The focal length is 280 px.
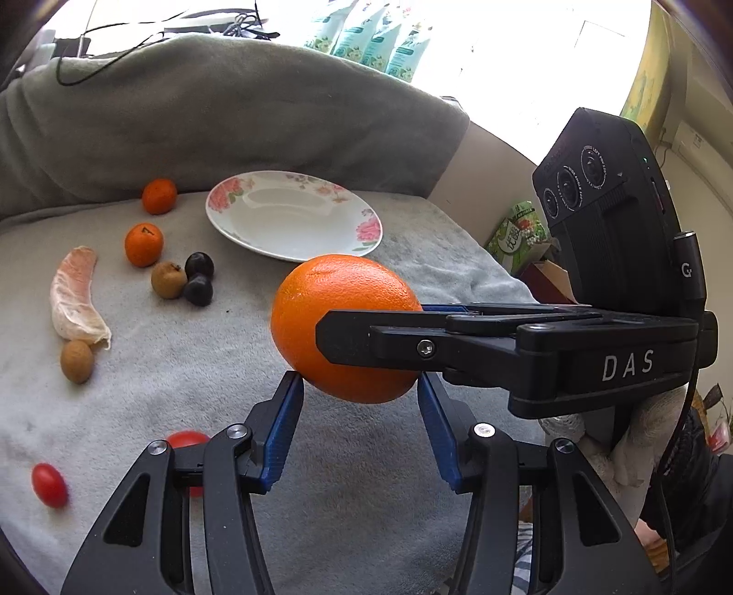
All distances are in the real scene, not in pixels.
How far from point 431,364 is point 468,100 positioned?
167.3 centimetres

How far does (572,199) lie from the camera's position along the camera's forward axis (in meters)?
0.096

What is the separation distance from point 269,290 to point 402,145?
32.1 centimetres

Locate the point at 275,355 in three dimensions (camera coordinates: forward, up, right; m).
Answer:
(0.176, -0.033, -0.056)

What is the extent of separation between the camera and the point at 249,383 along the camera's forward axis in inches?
6.08

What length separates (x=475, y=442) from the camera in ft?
0.232

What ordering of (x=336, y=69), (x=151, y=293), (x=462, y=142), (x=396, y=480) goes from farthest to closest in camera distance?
1. (x=462, y=142)
2. (x=336, y=69)
3. (x=151, y=293)
4. (x=396, y=480)

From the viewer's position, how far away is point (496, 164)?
52.6 centimetres

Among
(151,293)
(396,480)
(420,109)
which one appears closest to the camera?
(396,480)

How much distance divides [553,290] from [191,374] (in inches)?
32.10

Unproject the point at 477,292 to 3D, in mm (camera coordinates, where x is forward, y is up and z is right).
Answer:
(313, 15, 137)

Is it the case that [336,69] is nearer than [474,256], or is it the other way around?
[336,69]

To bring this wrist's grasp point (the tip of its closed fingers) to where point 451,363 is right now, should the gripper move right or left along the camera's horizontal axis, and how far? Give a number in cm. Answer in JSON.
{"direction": "right", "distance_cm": 2.4}

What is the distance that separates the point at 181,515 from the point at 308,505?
0.083 meters

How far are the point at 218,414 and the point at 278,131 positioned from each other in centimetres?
31.2

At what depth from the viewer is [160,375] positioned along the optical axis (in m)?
0.136

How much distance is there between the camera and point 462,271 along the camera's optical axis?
0.334 meters

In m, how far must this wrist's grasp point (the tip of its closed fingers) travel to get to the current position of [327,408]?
0.046

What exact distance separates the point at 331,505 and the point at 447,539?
74 mm

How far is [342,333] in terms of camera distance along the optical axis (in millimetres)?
91

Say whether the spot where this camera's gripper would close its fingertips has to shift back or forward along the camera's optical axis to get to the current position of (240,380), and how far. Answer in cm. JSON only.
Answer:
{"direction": "forward", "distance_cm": 2.3}

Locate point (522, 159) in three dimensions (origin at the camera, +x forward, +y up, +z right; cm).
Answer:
(54.9, 36.0, 39.9)

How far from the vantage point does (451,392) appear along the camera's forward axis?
200 millimetres

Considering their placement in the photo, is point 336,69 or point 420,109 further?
point 420,109

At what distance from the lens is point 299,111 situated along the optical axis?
27.6 centimetres

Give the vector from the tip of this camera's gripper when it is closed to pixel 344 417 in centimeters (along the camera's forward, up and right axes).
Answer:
(3.1, -3.4, -1.0)

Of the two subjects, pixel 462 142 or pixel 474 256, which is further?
pixel 462 142
